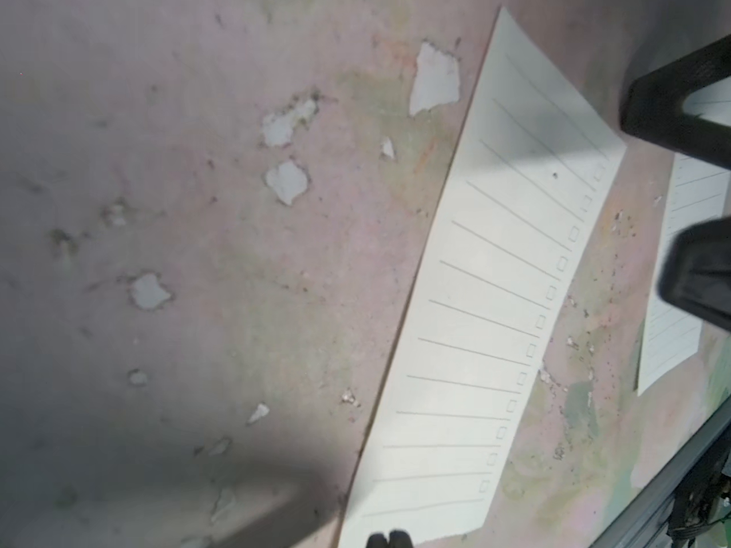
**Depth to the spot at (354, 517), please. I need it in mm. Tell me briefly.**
100 mm from the camera.

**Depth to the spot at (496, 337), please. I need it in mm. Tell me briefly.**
117 mm from the camera.

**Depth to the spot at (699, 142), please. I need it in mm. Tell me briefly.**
116 mm from the camera.

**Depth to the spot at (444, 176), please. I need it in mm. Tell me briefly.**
95 mm from the camera.

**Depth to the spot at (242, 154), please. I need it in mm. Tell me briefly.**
72 mm from the camera.

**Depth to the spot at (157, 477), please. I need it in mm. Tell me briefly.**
72 mm from the camera.

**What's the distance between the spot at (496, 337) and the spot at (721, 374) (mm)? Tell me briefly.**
Approximately 287 mm.

